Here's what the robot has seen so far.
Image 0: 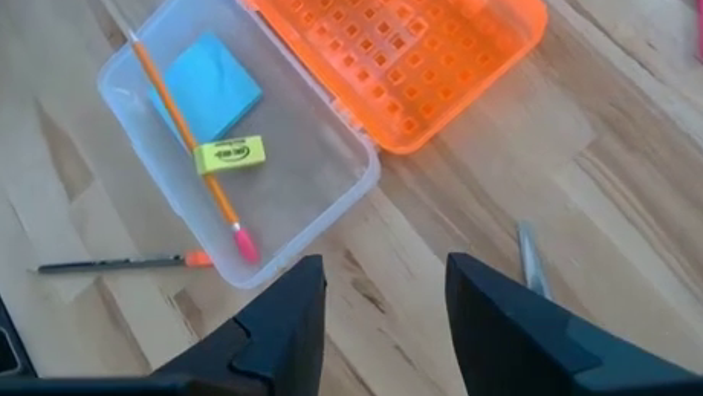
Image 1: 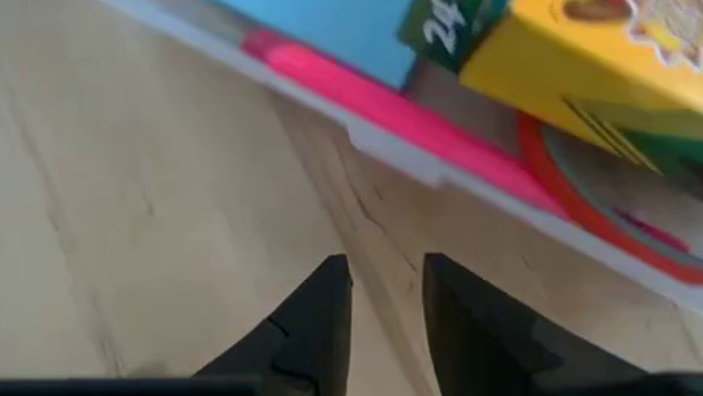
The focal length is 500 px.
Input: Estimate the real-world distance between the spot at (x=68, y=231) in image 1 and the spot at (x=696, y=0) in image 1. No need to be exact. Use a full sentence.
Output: The real-world distance between the spot at (x=68, y=231) in image 1 and the spot at (x=696, y=0) in image 1 is approximately 176 millimeters.
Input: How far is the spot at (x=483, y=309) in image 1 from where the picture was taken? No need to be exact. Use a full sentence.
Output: The spot at (x=483, y=309) in image 1 lies at roughly 78 millimeters from the camera.
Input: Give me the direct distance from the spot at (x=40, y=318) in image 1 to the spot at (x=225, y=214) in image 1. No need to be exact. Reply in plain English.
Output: Straight-line distance, the spot at (x=40, y=318) in image 1 to the spot at (x=225, y=214) in image 1: 70 millimeters.
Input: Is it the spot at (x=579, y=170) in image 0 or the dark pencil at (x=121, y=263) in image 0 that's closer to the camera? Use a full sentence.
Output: Between the spot at (x=579, y=170) in image 0 and the dark pencil at (x=121, y=263) in image 0, the lens is nearest to the spot at (x=579, y=170) in image 0.
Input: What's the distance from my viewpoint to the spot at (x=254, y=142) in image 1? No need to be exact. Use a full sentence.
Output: Looking through the camera, the spot at (x=254, y=142) in image 1 is about 155 millimeters away.
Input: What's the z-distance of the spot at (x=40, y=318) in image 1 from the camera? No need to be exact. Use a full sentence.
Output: The depth at the spot at (x=40, y=318) in image 1 is 159 millimeters.
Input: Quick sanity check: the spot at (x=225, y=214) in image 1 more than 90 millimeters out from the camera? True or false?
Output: true
